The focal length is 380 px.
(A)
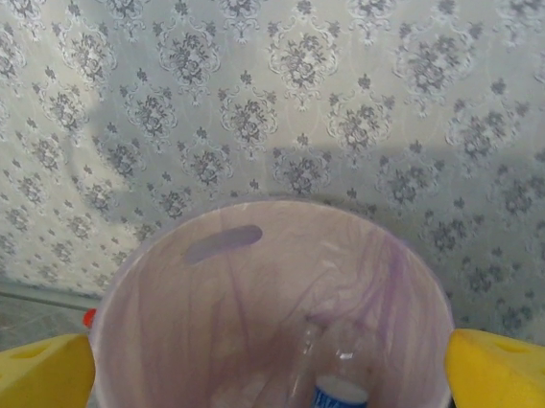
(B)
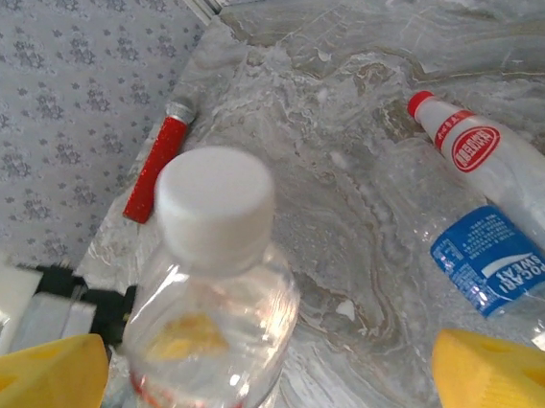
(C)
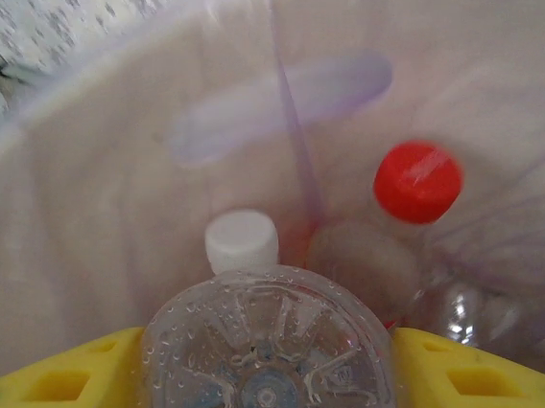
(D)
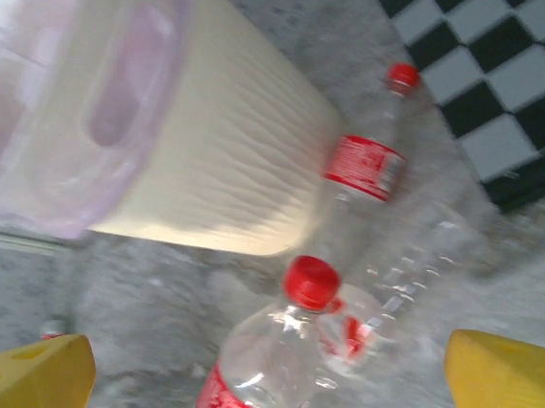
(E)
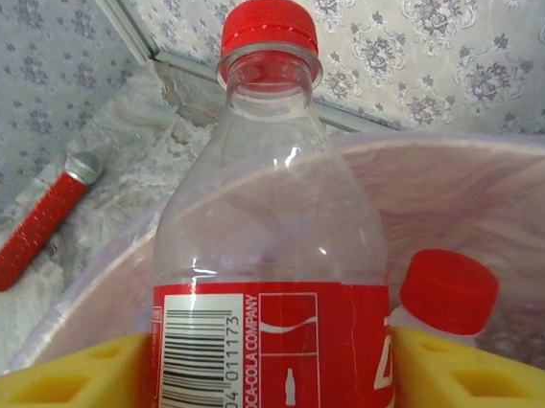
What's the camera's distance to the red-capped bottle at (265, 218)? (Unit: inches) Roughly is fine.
3 inches.

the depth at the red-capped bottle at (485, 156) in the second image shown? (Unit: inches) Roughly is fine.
12 inches.

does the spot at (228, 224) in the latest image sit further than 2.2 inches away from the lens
Yep.

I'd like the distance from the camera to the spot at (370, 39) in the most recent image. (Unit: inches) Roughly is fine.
16 inches.

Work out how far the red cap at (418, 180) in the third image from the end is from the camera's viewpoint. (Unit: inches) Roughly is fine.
5 inches.

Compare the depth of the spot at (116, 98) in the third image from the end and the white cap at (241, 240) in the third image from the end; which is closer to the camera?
The spot at (116, 98) in the third image from the end.

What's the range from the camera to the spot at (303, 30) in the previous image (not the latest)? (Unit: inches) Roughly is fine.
21 inches.

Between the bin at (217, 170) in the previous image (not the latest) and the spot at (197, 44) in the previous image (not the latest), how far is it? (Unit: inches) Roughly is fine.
4 inches.

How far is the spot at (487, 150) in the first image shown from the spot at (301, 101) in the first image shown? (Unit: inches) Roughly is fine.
7 inches.

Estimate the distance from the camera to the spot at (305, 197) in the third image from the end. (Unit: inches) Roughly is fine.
8 inches.

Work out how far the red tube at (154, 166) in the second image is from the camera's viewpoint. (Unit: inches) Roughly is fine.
24 inches.

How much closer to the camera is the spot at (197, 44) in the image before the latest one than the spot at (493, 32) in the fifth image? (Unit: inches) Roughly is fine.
3 inches.

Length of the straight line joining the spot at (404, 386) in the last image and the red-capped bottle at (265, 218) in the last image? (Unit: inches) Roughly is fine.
2 inches.

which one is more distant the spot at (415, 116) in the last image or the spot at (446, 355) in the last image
The spot at (415, 116) in the last image.

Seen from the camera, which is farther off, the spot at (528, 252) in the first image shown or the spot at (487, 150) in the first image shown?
The spot at (528, 252) in the first image shown.

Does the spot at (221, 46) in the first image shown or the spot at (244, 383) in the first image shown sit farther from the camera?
The spot at (244, 383) in the first image shown.

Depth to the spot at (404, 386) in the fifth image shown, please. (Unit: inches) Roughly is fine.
3 inches.

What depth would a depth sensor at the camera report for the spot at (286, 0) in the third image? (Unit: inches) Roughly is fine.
4 inches.

